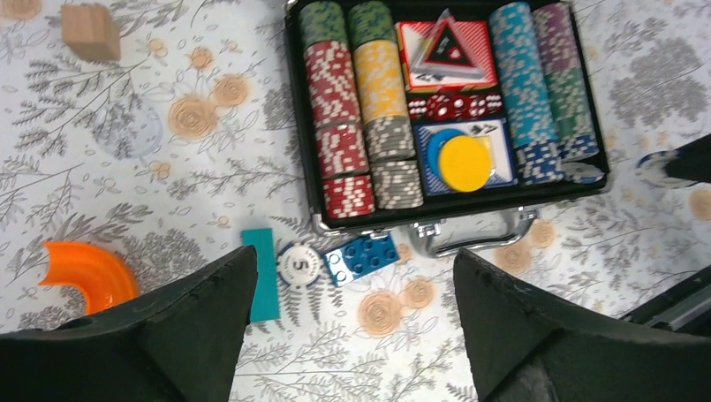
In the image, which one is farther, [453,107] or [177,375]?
[453,107]

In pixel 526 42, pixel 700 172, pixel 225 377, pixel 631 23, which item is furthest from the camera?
pixel 631 23

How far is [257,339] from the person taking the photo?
31.5 cm

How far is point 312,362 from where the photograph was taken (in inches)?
12.68

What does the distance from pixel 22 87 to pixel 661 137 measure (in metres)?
0.638

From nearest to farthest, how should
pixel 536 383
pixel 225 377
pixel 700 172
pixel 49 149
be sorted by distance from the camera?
pixel 536 383 < pixel 225 377 < pixel 700 172 < pixel 49 149

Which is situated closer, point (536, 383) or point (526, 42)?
point (536, 383)

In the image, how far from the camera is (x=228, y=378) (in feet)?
0.378

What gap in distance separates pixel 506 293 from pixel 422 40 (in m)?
0.312

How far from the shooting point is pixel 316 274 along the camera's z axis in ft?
1.083

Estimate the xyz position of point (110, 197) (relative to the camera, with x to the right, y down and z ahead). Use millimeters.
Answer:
(-198, -3, 306)

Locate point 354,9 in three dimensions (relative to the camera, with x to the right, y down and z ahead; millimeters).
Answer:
(-1, -166, 329)

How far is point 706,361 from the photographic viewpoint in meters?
0.043

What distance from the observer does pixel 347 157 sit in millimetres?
303

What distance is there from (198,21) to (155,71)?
0.059 metres

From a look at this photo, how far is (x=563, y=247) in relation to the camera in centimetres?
38.9

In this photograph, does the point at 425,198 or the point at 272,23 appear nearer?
the point at 425,198

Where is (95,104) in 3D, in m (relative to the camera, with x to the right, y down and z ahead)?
(-0.215, -0.080, 0.313)

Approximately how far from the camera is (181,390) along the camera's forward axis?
0.278 ft

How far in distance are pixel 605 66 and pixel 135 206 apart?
20.00 inches

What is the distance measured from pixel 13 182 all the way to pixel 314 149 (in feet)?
0.769

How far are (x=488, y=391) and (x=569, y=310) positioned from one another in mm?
36

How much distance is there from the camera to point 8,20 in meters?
0.308
